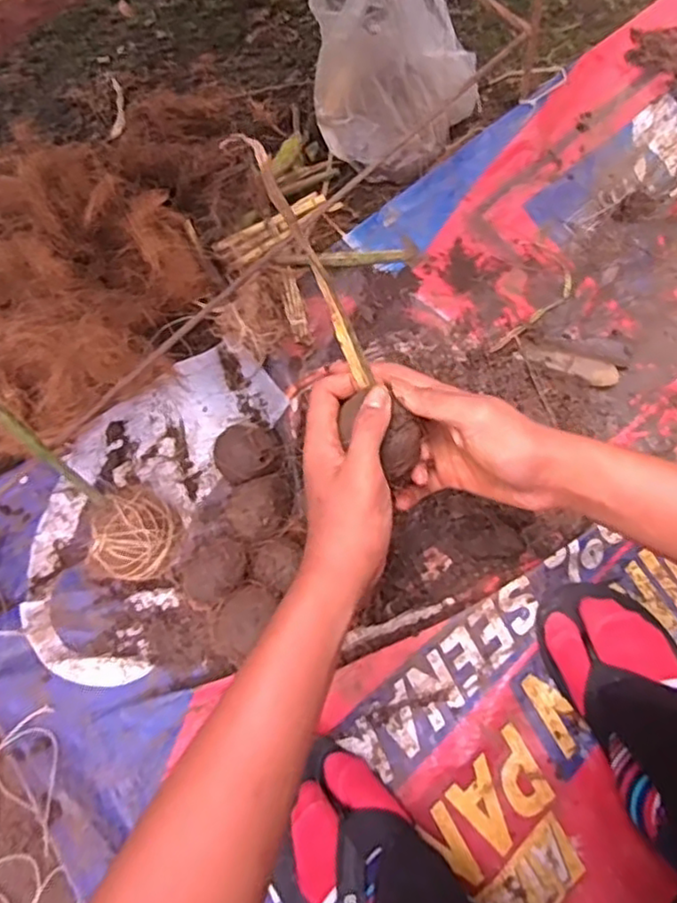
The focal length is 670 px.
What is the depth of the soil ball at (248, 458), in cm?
69.5
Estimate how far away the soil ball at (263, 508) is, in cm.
67.5
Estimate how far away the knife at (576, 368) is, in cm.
74.7
